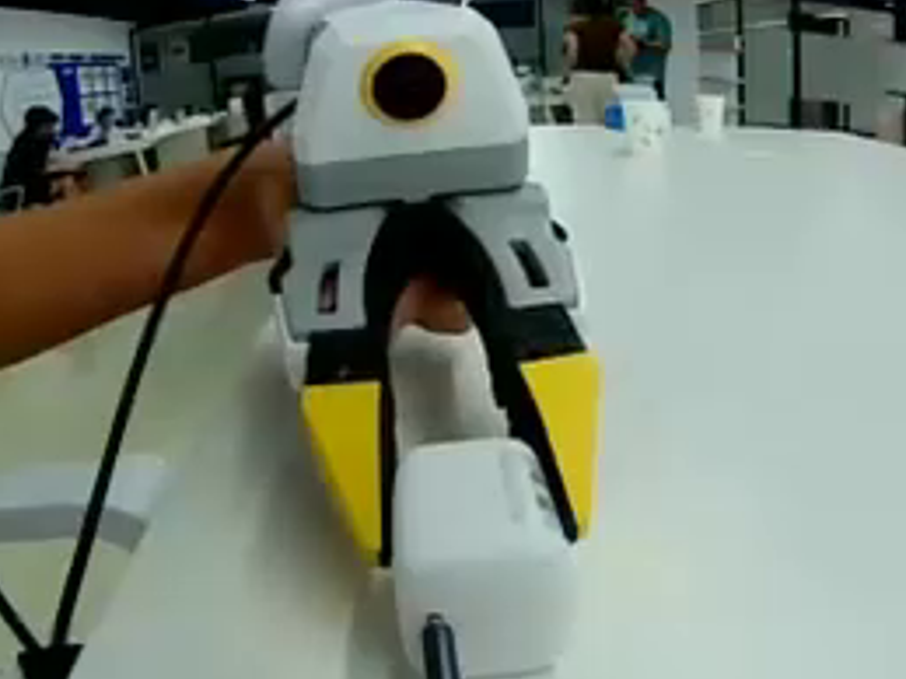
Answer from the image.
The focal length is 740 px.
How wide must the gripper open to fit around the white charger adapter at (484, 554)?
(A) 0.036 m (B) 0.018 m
A
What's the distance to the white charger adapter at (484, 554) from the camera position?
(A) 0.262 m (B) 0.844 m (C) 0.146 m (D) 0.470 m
C
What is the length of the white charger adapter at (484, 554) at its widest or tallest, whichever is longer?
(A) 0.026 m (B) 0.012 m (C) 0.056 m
C
